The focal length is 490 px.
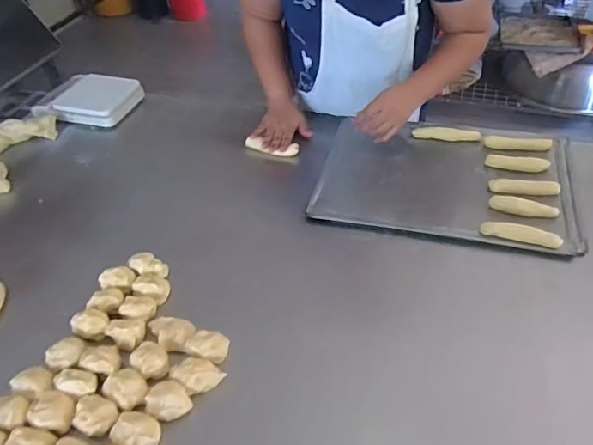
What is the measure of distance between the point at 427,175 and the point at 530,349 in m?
0.415

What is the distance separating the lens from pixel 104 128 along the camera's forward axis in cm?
115.2

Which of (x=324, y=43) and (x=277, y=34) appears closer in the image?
(x=324, y=43)

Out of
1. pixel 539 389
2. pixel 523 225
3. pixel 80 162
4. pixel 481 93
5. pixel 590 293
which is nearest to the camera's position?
pixel 539 389

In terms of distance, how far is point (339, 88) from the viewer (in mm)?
1030

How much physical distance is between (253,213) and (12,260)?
0.438 metres

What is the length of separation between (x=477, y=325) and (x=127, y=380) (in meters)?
0.479

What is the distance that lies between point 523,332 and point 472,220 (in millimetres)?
259

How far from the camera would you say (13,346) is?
2.445 ft

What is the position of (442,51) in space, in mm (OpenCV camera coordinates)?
(294, -345, 967)

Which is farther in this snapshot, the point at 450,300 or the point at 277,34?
the point at 277,34

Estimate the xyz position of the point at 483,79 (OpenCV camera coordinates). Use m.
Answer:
(1.035, -0.790, 2.646)

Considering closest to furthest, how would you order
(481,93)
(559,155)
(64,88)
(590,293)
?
(590,293), (559,155), (64,88), (481,93)

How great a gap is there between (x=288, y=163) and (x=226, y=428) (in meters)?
0.545

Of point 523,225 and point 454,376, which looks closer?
point 454,376

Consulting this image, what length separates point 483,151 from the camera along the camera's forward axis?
0.982 meters

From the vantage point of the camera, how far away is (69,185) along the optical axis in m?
1.005

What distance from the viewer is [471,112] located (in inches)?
103.89

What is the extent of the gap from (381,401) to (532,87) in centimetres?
249.5

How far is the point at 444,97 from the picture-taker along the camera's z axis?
265.6 centimetres

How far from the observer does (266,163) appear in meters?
0.985

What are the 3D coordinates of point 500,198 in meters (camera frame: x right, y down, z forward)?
(0.365, -0.044, 0.854)

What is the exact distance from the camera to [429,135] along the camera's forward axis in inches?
40.28
